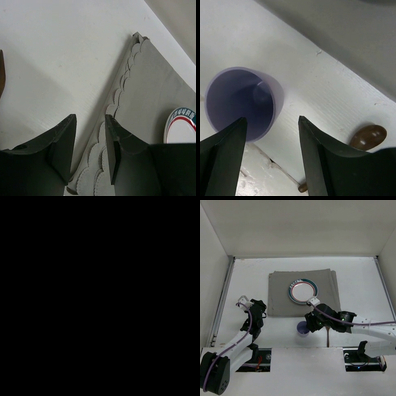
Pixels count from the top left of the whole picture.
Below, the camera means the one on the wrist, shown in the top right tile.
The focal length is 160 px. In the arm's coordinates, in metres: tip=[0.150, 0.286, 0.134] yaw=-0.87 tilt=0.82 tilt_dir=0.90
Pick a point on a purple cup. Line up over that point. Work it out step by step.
Purple cup: at (244, 101)
Spot straight below the gripper: (274, 117)
Error right in the picture ≈ -0.060 m
Error up in the picture ≈ 0.009 m
Picture right, in the arm's axes = (cos(yaw), sin(yaw)) = (cos(-0.87), sin(-0.87)) = (0.645, -0.764)
Picture up, in the arm's axes = (-sin(yaw), cos(yaw)) = (0.764, 0.645)
Move = error right * picture right + error up * picture up = -0.060 * (0.645, -0.764) + 0.009 * (0.764, 0.645) = (-0.032, 0.052) m
Goal = tip + move = (0.150, 0.286) + (-0.032, 0.052) = (0.118, 0.338) m
Length of the move = sqrt((-0.032)^2 + 0.052^2) = 0.061 m
Lined up before the move (within 0.02 m)? 0.061 >= 0.02, so no
